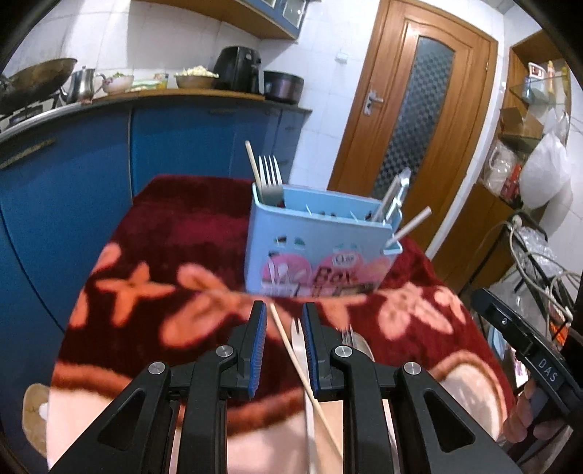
- Euclidean the light blue utensil box at (300, 251)–the wooden stick at (247, 145): 0.120 m
- width (the light blue utensil box at (300, 251)): 0.126 m
